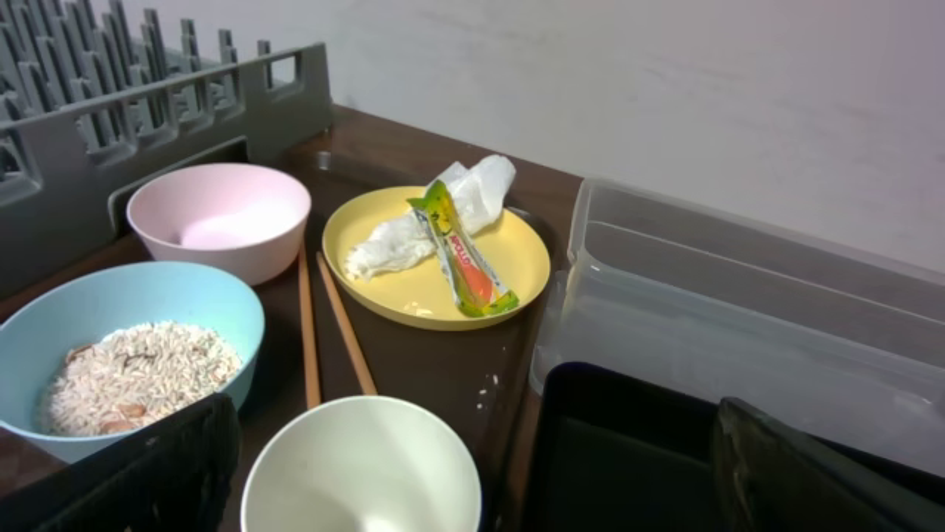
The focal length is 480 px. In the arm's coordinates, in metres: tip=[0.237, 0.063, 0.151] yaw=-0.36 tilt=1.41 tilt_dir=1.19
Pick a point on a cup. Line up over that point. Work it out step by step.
Cup: pixel (362, 466)
Going straight down, the gripper lands: below the image
Error right in the image ≈ -0.032 m
Error up in the image ≈ 0.066 m
Image right, in the arm's axes = (cos(yaw), sin(yaw)) = (cos(-0.36), sin(-0.36)) = (0.936, -0.352)
Image up, in the arm's axes = (-sin(yaw), cos(yaw)) = (0.352, 0.936)
Move = error right × image right + error up × image up = -0.032 × (0.936, -0.352) + 0.066 × (0.352, 0.936) = (-0.007, 0.073) m
New position = tip + move = (0.237, 0.063) + (-0.007, 0.073) = (0.230, 0.136) m
Length of the move = √((-0.007)² + 0.073²) = 0.073 m
Lined up before moving (within 0.02 m)? 0.073 ≥ 0.02, so no
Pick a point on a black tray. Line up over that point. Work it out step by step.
Black tray: pixel (635, 452)
Going straight down, the gripper lands: below the image
Error right in the image ≈ 0.121 m
Error up in the image ≈ 0.117 m
Image right, in the arm's axes = (cos(yaw), sin(yaw)) = (cos(-0.36), sin(-0.36)) = (0.936, -0.352)
Image up, in the arm's axes = (-sin(yaw), cos(yaw)) = (0.352, 0.936)
Move = error right × image right + error up × image up = 0.121 × (0.936, -0.352) + 0.117 × (0.352, 0.936) = (0.154, 0.067) m
New position = tip + move = (0.237, 0.063) + (0.154, 0.067) = (0.391, 0.130) m
Length of the move = √(0.154² + 0.067²) = 0.168 m
Lined up before moving (within 0.02 m)? 0.168 ≥ 0.02, so no
